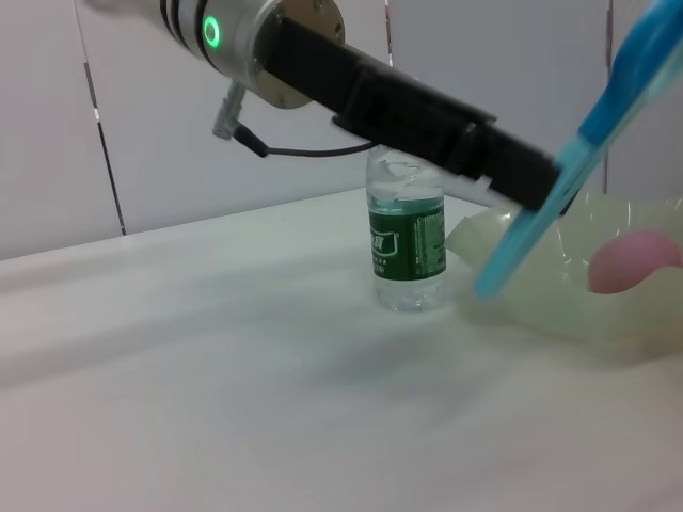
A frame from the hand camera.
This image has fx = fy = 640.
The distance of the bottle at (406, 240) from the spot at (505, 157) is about 18 cm.
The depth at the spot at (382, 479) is 33 cm.
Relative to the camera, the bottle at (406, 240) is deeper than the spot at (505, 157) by 18 cm.
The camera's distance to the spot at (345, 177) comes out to 94 cm.
